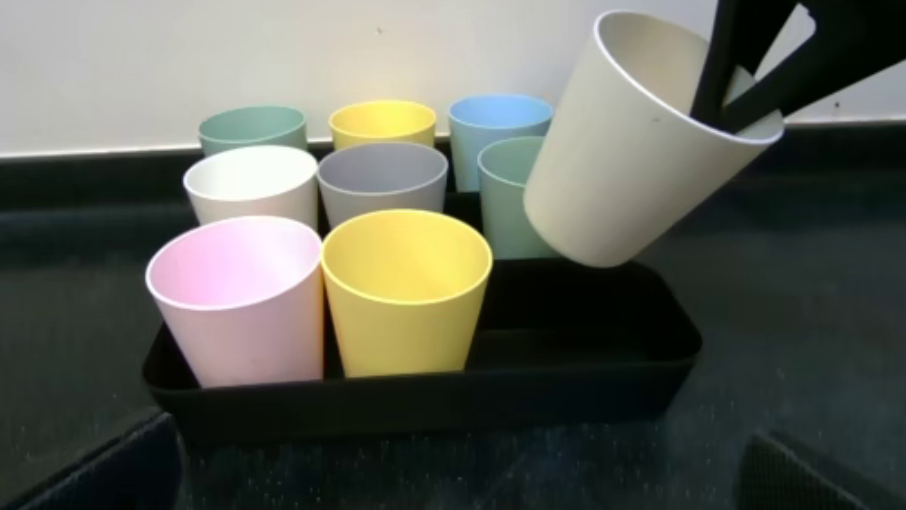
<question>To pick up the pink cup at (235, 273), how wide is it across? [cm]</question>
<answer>Somewhere near 6.9 cm.</answer>
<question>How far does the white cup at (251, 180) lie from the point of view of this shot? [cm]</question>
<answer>It's about 37.6 cm away.</answer>
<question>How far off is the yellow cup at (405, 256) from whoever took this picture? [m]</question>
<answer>Depth: 0.314 m.</answer>
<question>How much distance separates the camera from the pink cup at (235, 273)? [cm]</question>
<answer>Roughly 30.1 cm.</answer>
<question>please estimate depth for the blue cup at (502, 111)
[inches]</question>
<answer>Estimated at 18.9 in.</answer>
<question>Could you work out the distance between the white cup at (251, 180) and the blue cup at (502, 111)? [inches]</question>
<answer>The distance is about 8.4 in.</answer>
